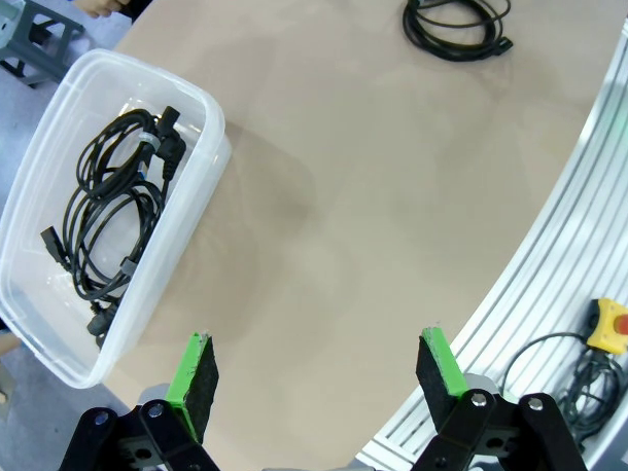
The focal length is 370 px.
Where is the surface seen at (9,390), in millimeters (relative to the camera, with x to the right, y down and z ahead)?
(-1704, 850, 1447)

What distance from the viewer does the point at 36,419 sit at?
4.671ft

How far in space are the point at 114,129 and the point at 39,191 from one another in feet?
0.401

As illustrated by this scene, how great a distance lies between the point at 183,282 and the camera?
42.2 centimetres

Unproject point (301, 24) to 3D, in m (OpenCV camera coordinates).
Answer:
(-0.017, -0.267, 0.420)

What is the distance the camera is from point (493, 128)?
39.5 cm

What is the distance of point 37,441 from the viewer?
141.7 centimetres

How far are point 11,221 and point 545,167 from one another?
642 mm

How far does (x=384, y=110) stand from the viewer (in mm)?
408

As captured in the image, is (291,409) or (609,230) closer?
(291,409)

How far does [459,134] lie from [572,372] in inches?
18.49

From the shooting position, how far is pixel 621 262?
1.665 ft

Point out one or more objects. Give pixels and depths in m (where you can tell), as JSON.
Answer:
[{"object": "red stop button", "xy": [617, 324], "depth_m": 0.441}, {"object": "bin", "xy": [179, 227]}]

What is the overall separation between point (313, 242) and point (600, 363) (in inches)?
21.25

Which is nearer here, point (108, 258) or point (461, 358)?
point (108, 258)

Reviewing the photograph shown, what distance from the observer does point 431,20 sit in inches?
15.94

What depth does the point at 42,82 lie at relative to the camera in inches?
57.43

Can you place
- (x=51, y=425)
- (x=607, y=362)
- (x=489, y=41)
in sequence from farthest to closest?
1. (x=51, y=425)
2. (x=607, y=362)
3. (x=489, y=41)
